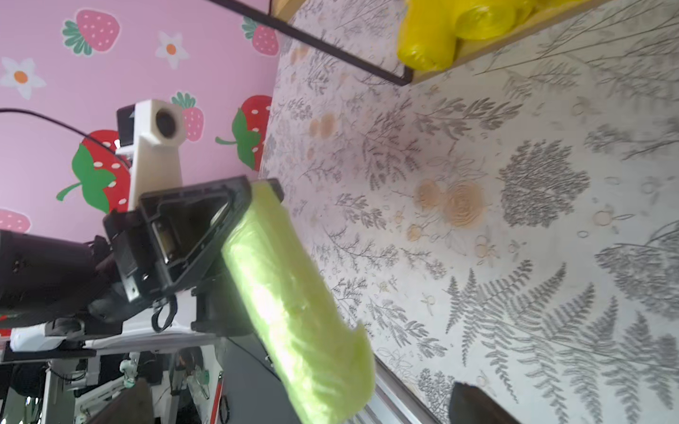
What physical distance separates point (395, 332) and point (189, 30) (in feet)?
2.14

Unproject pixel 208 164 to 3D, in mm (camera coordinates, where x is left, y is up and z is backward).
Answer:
(306, 102, -710)

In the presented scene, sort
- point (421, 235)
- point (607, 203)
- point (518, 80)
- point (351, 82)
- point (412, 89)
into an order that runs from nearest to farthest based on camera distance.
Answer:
point (607, 203)
point (518, 80)
point (421, 235)
point (412, 89)
point (351, 82)

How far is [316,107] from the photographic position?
0.54 metres

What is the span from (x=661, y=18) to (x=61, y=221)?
0.83m

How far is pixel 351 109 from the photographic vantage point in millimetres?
459

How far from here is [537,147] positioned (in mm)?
268

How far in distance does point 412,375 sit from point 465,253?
0.13 m

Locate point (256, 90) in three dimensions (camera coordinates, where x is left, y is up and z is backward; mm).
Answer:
(196, 262, -733)

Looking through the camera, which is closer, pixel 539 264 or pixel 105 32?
pixel 539 264

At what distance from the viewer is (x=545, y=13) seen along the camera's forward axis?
265mm

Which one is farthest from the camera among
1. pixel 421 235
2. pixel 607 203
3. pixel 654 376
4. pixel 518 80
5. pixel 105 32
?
pixel 105 32

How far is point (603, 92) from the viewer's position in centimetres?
24.1

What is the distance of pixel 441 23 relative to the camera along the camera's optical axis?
292 millimetres

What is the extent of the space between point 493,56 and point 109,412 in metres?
0.35

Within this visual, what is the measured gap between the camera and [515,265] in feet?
0.88

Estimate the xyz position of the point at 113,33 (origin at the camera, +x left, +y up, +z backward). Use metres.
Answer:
(0.422, 0.310, -0.556)

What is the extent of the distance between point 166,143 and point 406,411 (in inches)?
12.87

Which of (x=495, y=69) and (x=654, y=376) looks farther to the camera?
(x=495, y=69)

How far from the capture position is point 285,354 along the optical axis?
6.65 inches

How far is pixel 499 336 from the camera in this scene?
0.27 metres

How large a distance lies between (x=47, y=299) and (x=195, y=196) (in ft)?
0.50

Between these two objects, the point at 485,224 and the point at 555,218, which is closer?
the point at 555,218
